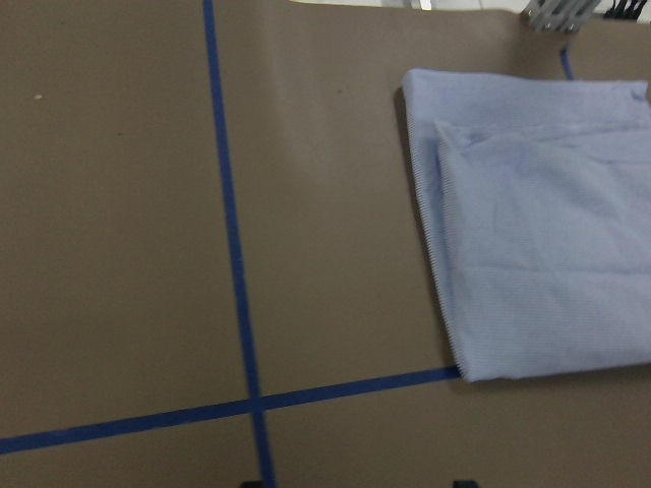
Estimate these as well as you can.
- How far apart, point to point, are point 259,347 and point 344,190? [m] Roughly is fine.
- Just about 0.16 metres.
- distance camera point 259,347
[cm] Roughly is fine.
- Roughly 37 centimetres.
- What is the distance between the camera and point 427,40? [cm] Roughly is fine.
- It's roughly 52 centimetres from the lens.
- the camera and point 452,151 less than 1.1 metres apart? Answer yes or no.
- yes
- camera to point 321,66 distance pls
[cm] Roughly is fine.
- Somewhere near 48 centimetres.
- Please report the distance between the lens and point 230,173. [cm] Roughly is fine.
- 42 centimetres, roughly.
